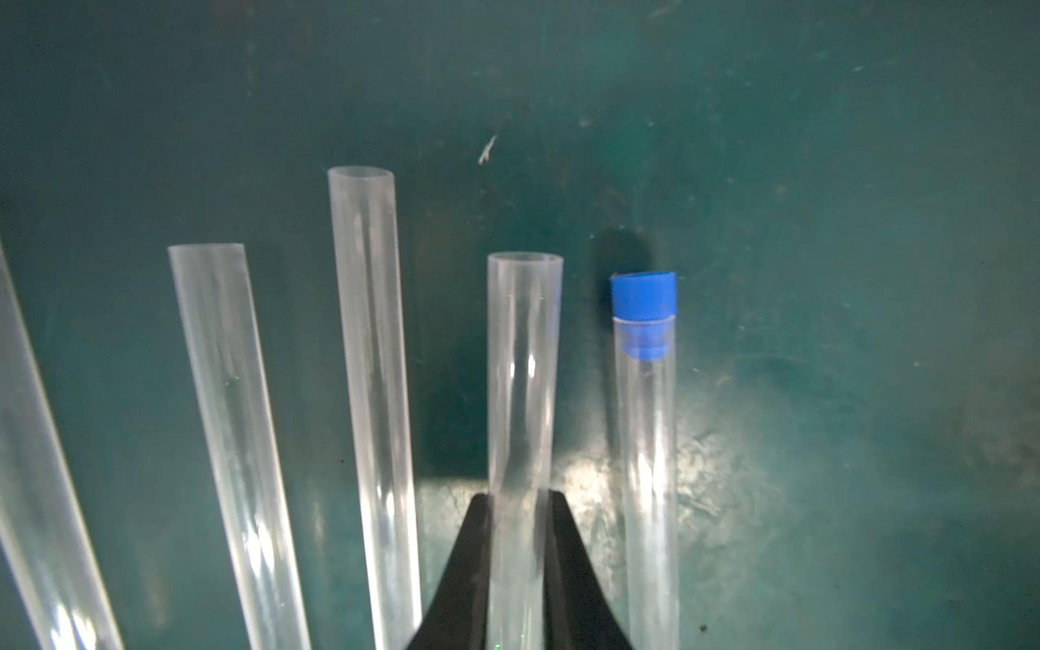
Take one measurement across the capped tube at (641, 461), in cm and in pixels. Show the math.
Actual span ≈ 1.5 cm
Edges: (621, 461), (676, 461)
Span in the image = 676 − 621 = 55 px
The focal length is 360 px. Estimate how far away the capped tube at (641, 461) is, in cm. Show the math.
Depth = focal length × actual span ÷ span in the image = 360 × 1.5 ÷ 55 = 9.8 cm
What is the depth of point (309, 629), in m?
0.114
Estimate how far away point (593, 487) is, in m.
0.107
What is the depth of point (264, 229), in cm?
9.6
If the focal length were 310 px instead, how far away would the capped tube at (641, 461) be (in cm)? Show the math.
Depth = focal length × actual span ÷ span in the image = 310 × 1.5 ÷ 55 = 8.5 cm
